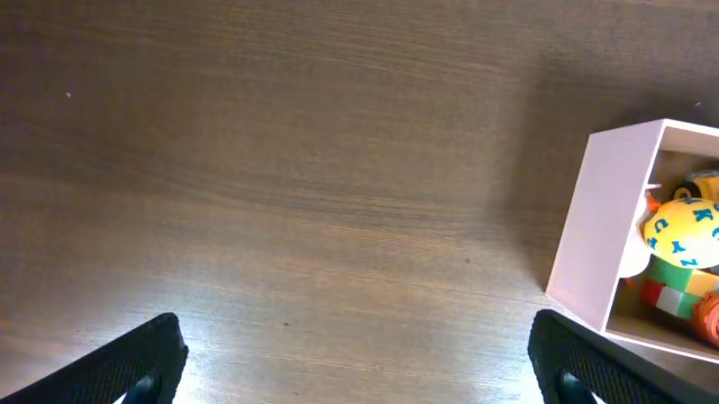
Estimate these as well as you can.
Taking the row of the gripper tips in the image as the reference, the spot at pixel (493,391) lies below it.
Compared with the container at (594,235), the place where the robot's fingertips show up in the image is lower.
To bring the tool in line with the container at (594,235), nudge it right.
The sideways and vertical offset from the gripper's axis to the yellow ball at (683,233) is 28.3 centimetres right and 9.1 centimetres down.
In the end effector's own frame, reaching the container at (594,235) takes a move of 22.1 centimetres right, 10.5 centimetres down and 22.4 centimetres forward.
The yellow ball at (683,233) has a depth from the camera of 31.6 centimetres.
